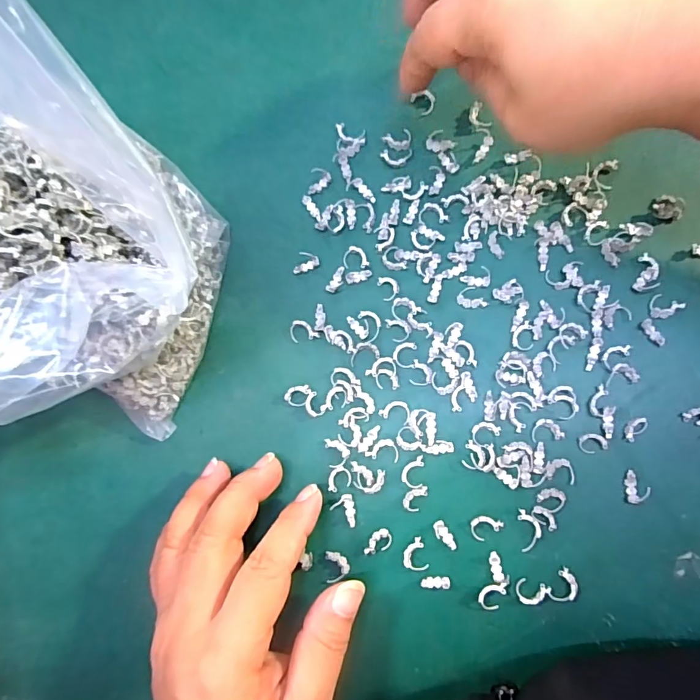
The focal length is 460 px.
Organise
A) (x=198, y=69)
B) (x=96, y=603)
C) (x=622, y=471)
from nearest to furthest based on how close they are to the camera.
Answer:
(x=622, y=471), (x=96, y=603), (x=198, y=69)

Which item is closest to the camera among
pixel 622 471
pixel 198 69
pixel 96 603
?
pixel 622 471

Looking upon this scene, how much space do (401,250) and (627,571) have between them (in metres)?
0.19

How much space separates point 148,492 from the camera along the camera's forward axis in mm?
244

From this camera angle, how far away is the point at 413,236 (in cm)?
24.3

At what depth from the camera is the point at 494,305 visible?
228mm

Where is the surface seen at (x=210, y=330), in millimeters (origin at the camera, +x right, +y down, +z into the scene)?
(-72, -9, 253)

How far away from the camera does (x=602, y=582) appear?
194mm

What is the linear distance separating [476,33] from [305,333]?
5.63 inches

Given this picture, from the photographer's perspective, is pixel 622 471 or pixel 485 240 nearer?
pixel 622 471

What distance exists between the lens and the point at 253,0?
0.960 ft

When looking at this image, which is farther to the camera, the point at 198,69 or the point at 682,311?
the point at 198,69

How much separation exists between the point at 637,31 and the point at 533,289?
0.11m

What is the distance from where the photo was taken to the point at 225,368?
0.25 meters

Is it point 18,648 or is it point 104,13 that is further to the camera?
point 104,13

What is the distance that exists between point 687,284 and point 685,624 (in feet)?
0.51

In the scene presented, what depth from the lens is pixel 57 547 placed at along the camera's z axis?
24.3 cm

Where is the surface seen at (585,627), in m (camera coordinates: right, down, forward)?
(0.107, 0.126, 0.192)

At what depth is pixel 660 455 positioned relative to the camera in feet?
0.66

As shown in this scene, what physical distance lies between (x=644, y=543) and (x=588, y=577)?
3.0 centimetres

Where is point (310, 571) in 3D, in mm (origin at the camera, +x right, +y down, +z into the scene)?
(-18, 108, 218)

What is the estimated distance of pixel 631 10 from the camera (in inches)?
5.79

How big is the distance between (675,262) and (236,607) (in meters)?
0.25
